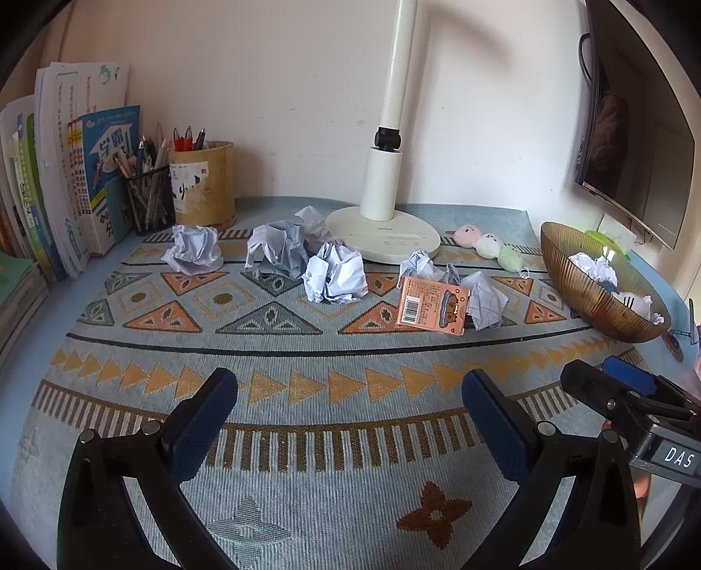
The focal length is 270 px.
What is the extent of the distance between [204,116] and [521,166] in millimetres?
561

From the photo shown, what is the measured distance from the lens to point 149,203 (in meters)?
0.304

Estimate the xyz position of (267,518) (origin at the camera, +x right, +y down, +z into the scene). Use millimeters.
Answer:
(-41, 113, 96)

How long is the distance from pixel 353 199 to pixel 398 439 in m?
0.368

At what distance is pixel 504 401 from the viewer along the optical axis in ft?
0.250

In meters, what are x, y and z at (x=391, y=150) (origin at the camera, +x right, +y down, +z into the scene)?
(0.058, -0.187, 0.316)

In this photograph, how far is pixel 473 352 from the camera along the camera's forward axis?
204mm

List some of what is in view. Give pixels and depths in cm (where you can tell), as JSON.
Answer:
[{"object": "orange carton", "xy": [432, 305], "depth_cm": 20.6}, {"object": "dark monitor", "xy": [635, 145]}, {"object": "gold bowl", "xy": [582, 302]}]

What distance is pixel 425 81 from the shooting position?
12.09 inches

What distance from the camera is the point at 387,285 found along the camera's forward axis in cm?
26.9

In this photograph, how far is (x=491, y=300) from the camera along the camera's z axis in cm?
21.0

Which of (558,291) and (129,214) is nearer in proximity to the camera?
(558,291)

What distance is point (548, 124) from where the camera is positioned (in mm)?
338

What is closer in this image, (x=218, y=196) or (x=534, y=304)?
(x=534, y=304)

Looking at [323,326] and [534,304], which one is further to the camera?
[534,304]

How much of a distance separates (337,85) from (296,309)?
1.072 feet

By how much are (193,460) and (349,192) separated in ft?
1.362

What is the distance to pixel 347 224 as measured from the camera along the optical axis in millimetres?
340
